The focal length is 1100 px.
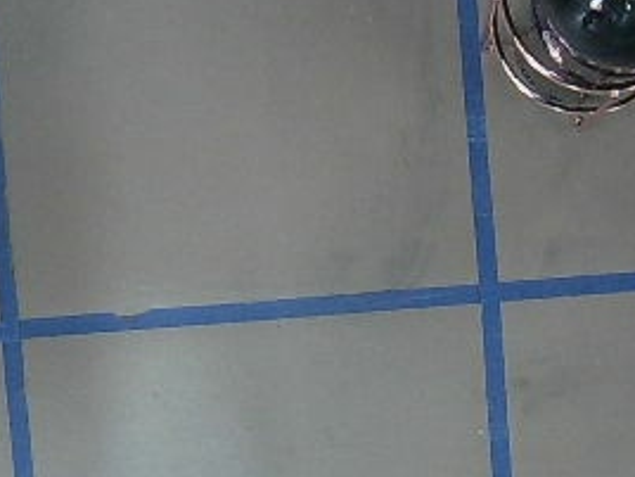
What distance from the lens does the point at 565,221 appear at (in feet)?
1.789

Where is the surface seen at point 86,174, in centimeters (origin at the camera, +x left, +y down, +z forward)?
(11.5, -3.1, 57.4)

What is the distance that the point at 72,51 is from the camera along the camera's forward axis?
577 mm

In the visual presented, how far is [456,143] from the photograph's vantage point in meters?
0.553

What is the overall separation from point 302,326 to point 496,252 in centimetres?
10.5

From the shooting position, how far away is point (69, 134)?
1.889 ft

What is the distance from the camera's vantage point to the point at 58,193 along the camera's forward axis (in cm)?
57.5

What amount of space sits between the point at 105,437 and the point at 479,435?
191 millimetres

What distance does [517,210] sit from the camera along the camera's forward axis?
548mm

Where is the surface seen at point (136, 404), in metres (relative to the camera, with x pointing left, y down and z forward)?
(0.092, 0.085, 0.567)

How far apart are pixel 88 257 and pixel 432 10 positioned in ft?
0.697

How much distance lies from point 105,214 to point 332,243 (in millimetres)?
115

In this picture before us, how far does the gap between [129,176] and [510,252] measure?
196mm

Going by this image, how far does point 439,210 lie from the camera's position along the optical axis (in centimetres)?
55.3

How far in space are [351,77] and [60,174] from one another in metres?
0.154

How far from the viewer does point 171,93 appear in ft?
1.873

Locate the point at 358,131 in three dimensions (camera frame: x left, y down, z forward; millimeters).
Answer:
(-21, -53, 559)

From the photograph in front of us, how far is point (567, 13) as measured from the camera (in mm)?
396
